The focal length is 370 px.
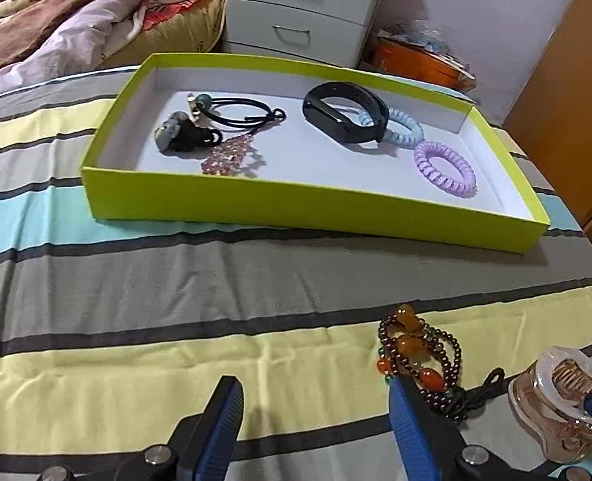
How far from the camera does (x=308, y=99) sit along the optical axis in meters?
0.25

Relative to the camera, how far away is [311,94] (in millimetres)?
262

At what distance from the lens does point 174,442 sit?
78 mm

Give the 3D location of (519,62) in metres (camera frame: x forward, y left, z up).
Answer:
(1.099, -0.837, 0.725)

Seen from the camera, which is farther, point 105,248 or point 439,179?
point 439,179

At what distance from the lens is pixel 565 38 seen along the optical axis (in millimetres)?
845

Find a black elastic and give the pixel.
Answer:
(243, 110)

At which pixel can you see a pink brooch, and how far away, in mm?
(234, 155), 216 mm

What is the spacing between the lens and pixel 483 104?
1.28 metres

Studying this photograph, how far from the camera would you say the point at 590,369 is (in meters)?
0.13

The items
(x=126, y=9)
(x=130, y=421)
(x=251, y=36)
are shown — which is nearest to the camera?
(x=130, y=421)

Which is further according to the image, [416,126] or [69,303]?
[416,126]

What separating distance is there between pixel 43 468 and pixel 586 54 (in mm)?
1276

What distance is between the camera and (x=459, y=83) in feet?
3.51

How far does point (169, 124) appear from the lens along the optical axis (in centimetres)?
20.5

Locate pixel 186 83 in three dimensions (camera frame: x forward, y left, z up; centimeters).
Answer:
(26.6, 8.8, 12.8)

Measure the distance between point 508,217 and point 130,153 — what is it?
0.23 metres

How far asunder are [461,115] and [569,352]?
23.7 cm

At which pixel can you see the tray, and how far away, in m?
(307, 213), 0.183 m

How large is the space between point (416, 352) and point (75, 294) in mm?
158
